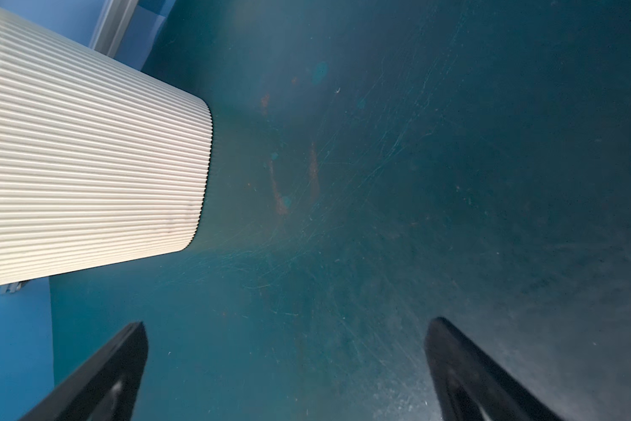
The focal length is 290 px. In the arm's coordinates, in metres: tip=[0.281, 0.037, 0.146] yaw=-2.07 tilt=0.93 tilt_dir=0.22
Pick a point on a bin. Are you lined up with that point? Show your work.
Bin: pixel (46, 181)
Going straight down, the gripper lands at: (406, 279)
Offset right in the image ≈ -0.219 m
Offset up in the image ≈ 0.068 m
Image right, in the arm's axes = (cos(yaw), sin(yaw)) = (cos(-2.07), sin(-2.07)) = (-0.479, -0.878)
Image up, in the arm's axes = (-sin(yaw), cos(yaw)) = (0.878, -0.479)
Move = offset right × image right + offset up × image up = -0.219 × (-0.479, -0.878) + 0.068 × (0.878, -0.479) = (0.165, 0.160) m
Target = tip + move = (0.281, 0.037) + (0.165, 0.160) = (0.446, 0.197) m
Length of the move = √(0.165² + 0.160²) = 0.230 m
Lined up (within 0.02 m)? 0.230 ≥ 0.02, so no
